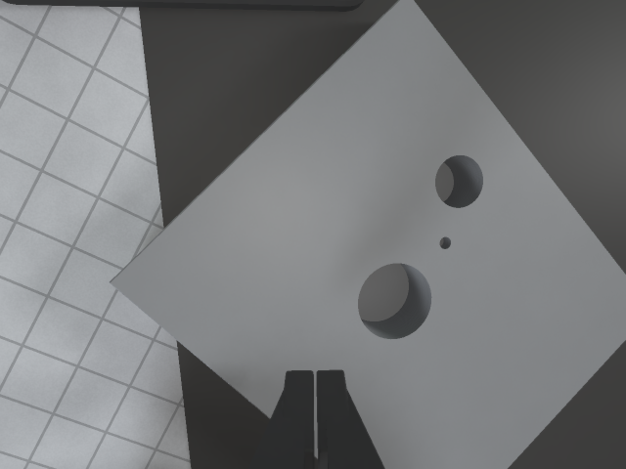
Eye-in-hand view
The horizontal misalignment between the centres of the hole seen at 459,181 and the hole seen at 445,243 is 2.6 cm.
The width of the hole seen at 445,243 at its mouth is 0.5 cm.
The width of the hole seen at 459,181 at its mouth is 2.1 cm.
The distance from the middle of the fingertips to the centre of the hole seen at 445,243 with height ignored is 7.3 cm.
